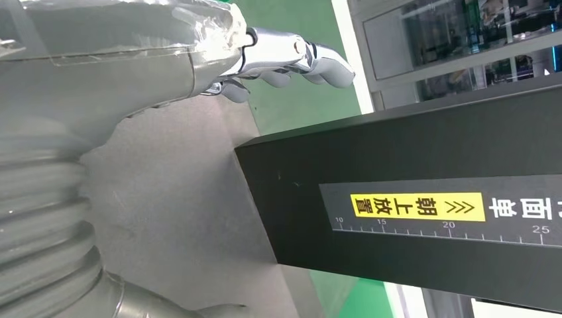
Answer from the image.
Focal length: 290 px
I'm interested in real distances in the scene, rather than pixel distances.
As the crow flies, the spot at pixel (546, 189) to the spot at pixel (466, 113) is 6cm.
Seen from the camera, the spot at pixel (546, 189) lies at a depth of 16cm.
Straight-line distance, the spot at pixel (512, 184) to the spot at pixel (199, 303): 25cm.
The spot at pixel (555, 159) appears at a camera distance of 15cm.
